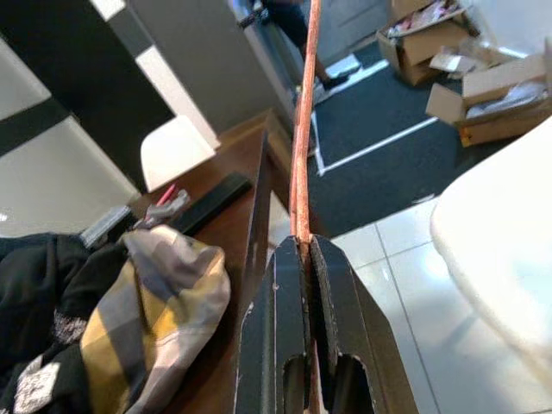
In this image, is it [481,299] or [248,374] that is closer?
[248,374]

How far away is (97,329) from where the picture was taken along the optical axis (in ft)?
0.915

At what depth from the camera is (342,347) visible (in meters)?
0.065

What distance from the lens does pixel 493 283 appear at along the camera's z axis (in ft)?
1.787

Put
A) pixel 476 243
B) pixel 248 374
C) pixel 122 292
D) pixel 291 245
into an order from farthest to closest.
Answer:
pixel 476 243
pixel 122 292
pixel 291 245
pixel 248 374

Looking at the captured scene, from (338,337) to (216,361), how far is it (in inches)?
9.21

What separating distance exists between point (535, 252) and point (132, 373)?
0.587m

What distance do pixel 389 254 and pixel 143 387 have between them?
3.584ft

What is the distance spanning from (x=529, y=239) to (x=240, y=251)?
0.484 meters

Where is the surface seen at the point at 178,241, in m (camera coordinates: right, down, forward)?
(-0.098, 0.038, 0.347)

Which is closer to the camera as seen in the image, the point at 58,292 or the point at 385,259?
the point at 58,292

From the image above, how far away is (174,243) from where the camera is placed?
0.346m

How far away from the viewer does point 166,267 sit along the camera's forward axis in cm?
32.7

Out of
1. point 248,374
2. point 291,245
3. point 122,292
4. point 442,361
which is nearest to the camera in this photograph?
point 248,374

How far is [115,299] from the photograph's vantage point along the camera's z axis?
296mm

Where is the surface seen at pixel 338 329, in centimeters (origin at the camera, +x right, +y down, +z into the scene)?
(1.2, 2.5, 6.8)

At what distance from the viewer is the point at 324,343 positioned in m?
0.069

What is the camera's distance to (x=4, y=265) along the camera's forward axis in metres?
0.330

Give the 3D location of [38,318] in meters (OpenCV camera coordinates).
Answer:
(-0.204, 0.099, 0.297)

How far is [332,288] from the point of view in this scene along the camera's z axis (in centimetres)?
7.7

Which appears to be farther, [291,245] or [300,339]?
[291,245]

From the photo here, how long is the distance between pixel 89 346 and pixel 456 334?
0.909 meters

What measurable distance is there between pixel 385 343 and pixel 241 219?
378 millimetres
